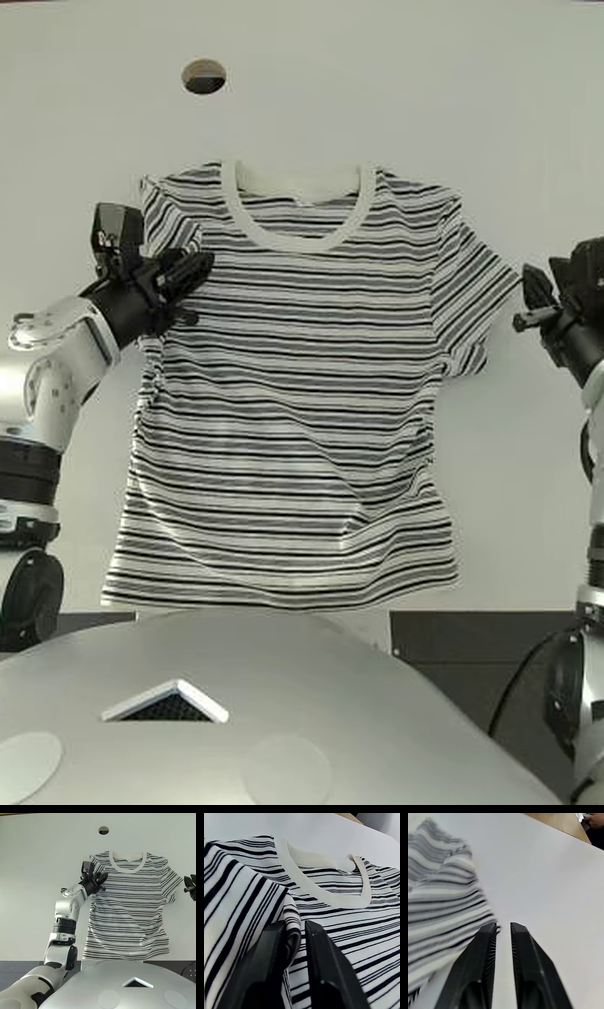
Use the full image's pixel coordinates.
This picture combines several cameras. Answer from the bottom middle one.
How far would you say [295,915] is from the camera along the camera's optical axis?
3.98 inches

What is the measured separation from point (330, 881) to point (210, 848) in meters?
0.13

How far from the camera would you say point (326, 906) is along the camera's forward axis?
0.14m

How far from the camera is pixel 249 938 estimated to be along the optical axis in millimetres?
85

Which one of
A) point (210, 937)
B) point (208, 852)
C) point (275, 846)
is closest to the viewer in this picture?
point (210, 937)

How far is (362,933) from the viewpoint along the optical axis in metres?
0.14

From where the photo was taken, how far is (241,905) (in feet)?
0.31

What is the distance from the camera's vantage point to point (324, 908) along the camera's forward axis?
0.464 feet

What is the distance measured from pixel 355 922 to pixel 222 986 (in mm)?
136

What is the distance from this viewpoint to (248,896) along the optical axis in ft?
0.33

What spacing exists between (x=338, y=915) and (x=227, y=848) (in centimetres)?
13.3

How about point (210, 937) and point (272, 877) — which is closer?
point (210, 937)

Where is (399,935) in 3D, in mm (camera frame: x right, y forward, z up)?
(125, 167, -32)

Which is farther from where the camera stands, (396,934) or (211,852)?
(396,934)

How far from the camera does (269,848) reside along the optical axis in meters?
0.15

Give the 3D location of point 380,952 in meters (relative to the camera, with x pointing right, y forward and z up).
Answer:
(0.085, 0.140, -0.045)

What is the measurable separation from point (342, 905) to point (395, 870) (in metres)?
0.20

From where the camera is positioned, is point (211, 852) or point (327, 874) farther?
point (327, 874)

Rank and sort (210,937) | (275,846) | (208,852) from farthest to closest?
(275,846)
(208,852)
(210,937)

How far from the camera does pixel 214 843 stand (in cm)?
12.7

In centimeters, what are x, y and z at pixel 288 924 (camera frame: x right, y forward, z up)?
(-1.0, 9.0, -1.0)

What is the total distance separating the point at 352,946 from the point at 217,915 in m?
0.12

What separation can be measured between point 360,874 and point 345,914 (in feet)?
0.34
